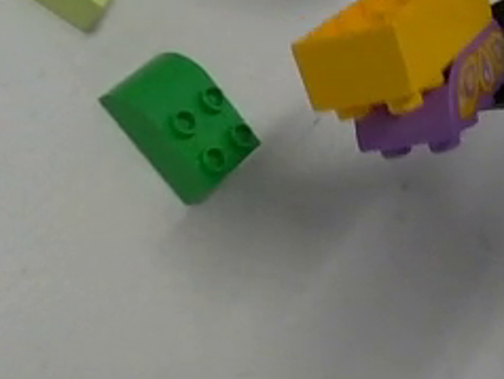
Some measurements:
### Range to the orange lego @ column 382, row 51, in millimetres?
211 mm

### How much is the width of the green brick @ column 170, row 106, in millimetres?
47 mm

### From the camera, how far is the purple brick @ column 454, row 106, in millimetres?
231 mm

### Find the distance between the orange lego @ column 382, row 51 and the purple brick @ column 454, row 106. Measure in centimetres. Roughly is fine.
3 cm

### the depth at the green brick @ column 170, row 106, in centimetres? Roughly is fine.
29 cm

